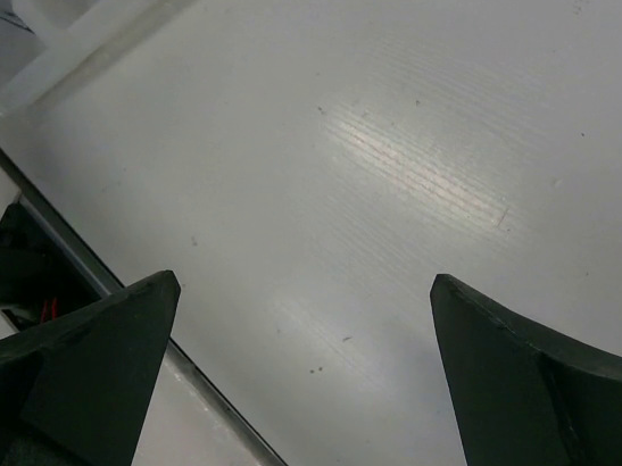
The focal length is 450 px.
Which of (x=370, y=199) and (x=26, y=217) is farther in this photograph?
(x=26, y=217)

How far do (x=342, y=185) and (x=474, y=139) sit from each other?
0.326 feet

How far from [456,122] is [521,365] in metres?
0.251

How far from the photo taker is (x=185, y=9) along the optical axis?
16.80 inches

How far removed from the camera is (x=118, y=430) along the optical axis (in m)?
0.111

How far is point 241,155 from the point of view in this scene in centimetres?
38.3

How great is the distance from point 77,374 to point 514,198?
0.266 m

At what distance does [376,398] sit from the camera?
31.3 cm

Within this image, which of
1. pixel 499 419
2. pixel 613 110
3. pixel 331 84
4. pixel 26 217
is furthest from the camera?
pixel 26 217

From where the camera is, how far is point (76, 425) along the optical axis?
93 mm

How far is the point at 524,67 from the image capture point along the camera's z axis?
0.939 feet

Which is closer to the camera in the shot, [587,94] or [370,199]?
[587,94]

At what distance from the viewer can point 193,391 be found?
0.381 meters

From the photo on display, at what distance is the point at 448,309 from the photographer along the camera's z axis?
5.11 inches

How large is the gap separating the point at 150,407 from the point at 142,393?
31.1 cm

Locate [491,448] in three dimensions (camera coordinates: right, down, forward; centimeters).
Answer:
(4.0, 4.8, 9.7)

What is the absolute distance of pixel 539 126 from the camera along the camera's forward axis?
0.279 metres

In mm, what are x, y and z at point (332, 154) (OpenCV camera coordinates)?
(17, -61, 344)

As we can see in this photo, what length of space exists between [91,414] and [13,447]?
25 mm

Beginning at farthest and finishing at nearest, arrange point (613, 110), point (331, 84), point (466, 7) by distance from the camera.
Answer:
1. point (331, 84)
2. point (466, 7)
3. point (613, 110)

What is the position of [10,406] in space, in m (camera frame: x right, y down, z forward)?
(-0.049, 0.028, 0.073)

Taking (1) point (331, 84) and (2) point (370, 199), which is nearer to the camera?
(2) point (370, 199)

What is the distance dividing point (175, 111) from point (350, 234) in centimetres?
21.5
